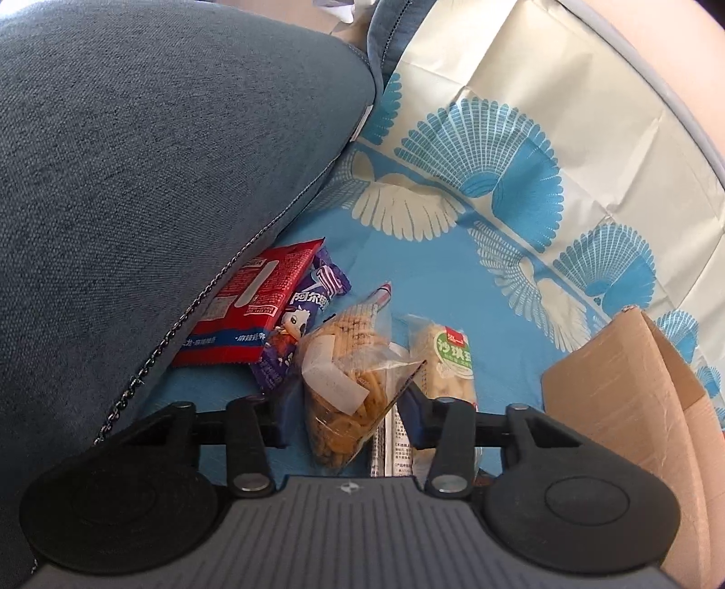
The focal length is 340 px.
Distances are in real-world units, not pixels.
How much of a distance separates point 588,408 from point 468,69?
41.8cm

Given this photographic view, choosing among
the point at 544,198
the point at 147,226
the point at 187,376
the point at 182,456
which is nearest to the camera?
the point at 182,456

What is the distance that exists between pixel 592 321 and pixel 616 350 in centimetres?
31.2

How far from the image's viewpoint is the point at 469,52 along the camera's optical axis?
33.7cm

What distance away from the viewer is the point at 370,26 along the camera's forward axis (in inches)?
13.23

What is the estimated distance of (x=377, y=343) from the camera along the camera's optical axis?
141 mm

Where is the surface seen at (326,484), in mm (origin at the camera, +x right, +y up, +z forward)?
(-5, -36, 61)

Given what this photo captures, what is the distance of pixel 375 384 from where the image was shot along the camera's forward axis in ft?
0.43

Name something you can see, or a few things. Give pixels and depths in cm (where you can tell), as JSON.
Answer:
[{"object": "red packet", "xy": [244, 308], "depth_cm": 19.5}, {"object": "large grey-blue cushion", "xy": [158, 158], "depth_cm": 8.2}, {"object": "purple packet", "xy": [298, 326]}]

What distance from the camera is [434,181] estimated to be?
0.41 meters

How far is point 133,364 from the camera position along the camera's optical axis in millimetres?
111

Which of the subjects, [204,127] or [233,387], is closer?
[204,127]

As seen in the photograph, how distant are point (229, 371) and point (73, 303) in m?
0.13

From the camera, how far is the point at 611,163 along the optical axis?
0.38 meters

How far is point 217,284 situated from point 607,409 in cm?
30.6

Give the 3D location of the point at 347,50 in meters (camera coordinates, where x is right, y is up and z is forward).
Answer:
(-0.007, 0.310, 0.329)

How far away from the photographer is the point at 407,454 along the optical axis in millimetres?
174

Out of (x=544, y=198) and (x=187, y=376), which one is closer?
(x=187, y=376)
